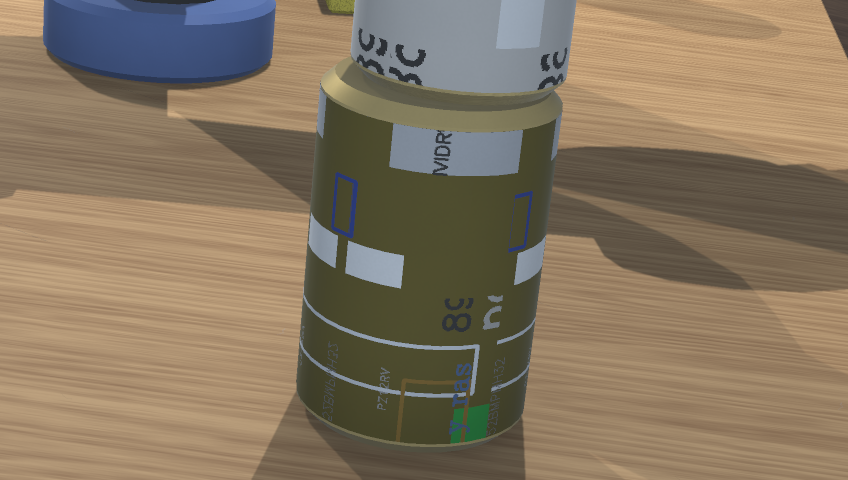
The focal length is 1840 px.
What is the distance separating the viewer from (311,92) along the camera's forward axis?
92.0 centimetres

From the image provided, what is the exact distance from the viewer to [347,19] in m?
1.068

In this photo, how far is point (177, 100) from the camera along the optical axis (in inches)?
34.85

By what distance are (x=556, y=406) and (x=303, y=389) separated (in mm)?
87

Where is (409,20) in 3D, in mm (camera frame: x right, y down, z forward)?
(-4, -63, 525)

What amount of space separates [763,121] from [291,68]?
0.809 ft

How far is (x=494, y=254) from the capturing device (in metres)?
0.544

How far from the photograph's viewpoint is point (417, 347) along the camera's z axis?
1.799ft

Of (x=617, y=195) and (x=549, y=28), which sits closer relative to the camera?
(x=549, y=28)

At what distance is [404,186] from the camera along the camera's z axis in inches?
20.94

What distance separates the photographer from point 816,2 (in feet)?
4.062

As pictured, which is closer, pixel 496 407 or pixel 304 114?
pixel 496 407

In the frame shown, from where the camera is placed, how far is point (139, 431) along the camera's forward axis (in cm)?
56.1

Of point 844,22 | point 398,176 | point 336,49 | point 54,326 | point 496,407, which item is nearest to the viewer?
point 398,176

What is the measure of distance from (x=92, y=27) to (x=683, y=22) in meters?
0.406

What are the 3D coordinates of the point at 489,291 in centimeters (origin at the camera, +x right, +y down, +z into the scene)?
(2.0, 1.5, 54.8)

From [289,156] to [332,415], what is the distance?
27.4cm
